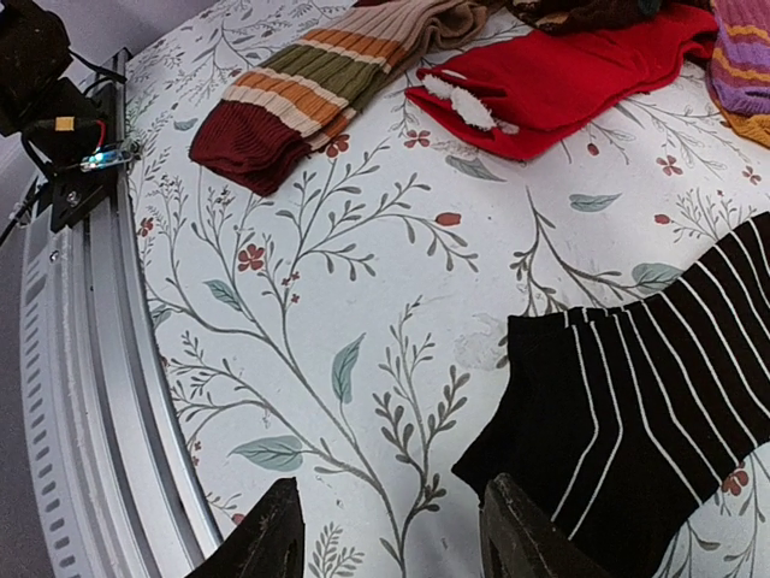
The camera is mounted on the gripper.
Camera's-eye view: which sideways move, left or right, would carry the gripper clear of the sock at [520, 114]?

left

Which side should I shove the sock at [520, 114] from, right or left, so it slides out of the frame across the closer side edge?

left

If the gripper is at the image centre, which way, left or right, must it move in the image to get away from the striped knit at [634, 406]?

left

